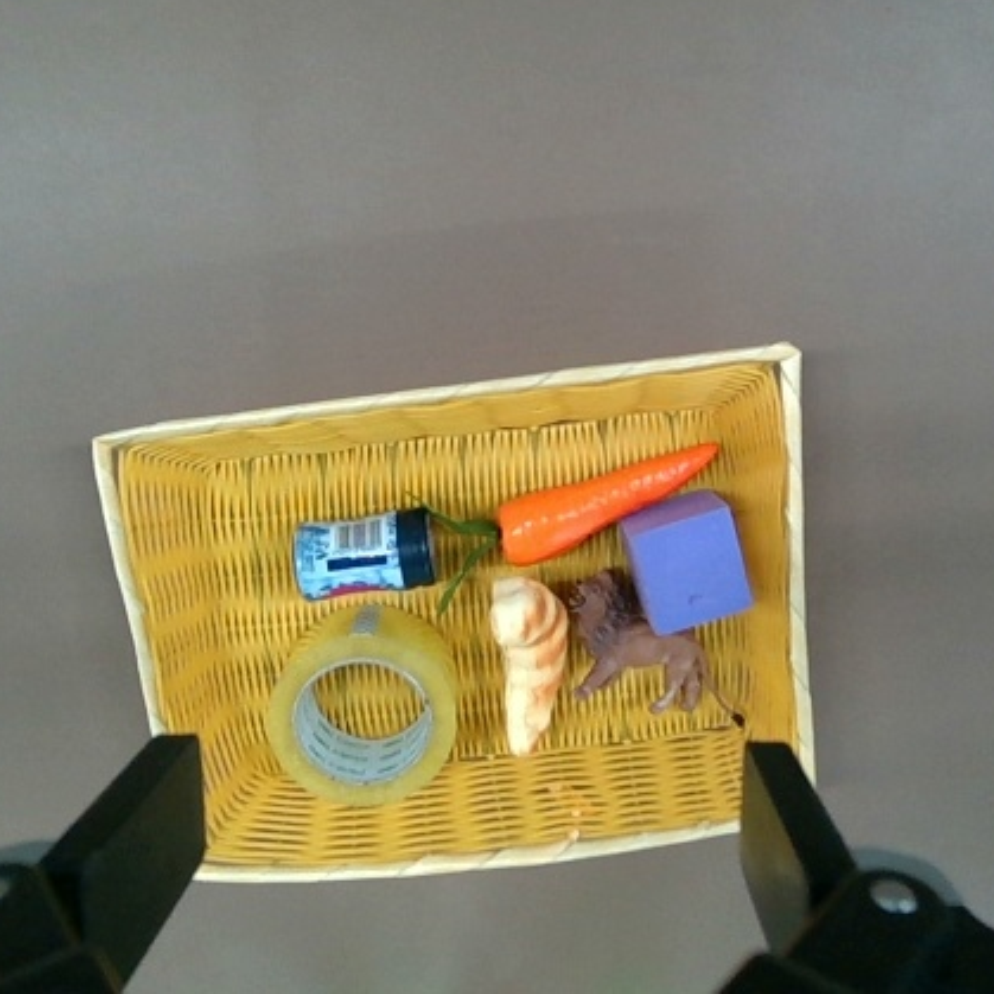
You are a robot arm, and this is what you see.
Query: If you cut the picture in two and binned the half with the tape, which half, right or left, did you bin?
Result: left
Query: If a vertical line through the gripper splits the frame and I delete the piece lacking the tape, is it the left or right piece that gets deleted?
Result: right
